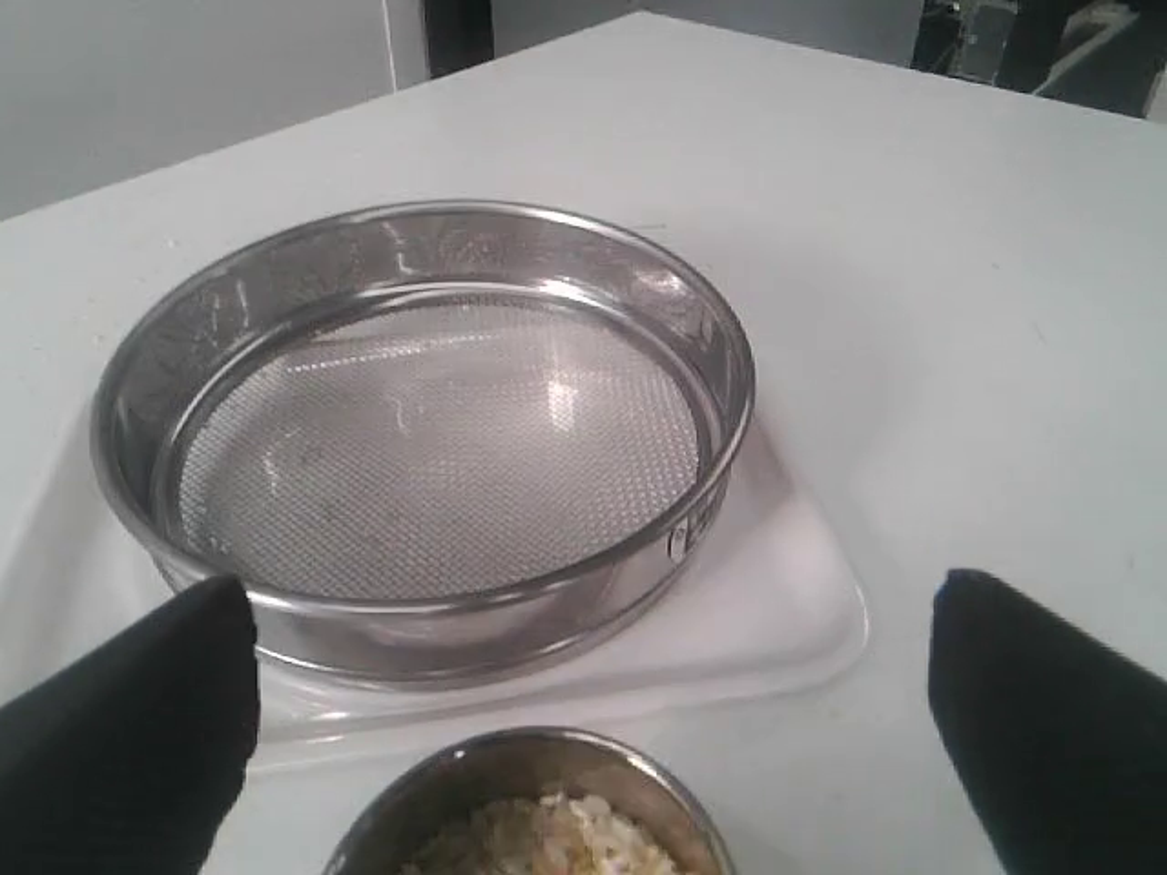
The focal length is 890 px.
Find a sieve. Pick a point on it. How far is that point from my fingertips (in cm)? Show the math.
Where the fingertips would meet: at (593, 636), depth ≈ 12.0 cm
Sieve: at (447, 423), depth ≈ 34.7 cm
Ahead = object depth - fingertip depth = 34.7 - 12.0 = 22.7 cm
Right of the fingertips ≈ -5.3 cm
Down from the fingertips ≈ -2.2 cm
Total distance = sqrt(ahead^2 + right^2 + down^2) = sqrt(22.7^2 + (-5.3)^2 + (-2.2)^2) = 23.4 cm
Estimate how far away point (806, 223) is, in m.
0.489
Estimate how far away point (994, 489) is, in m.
0.325
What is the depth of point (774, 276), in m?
0.446
